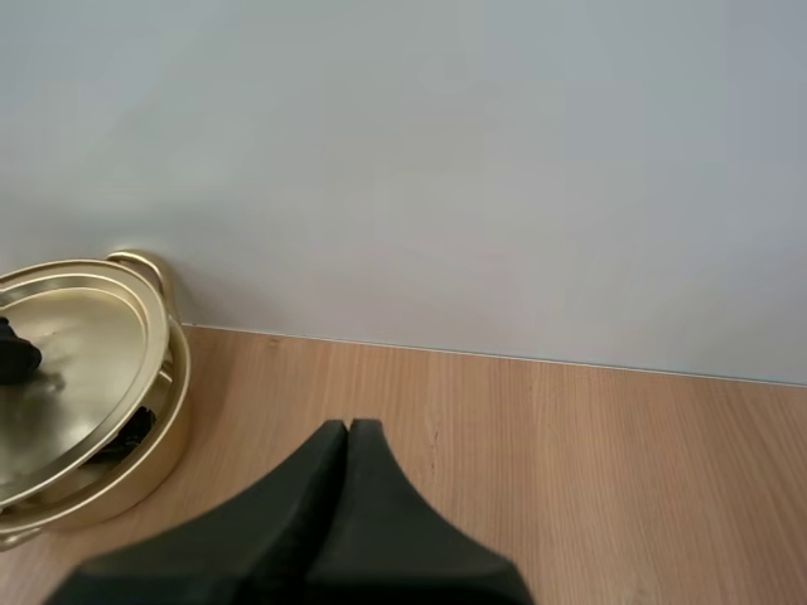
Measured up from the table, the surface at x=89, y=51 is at 0.234 metres.
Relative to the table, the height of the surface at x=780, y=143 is 0.211 metres.
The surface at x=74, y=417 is 0.077 metres above the table.
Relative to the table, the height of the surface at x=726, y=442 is 0.000 metres.
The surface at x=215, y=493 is 0.000 metres above the table.
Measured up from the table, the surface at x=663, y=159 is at 0.198 metres.
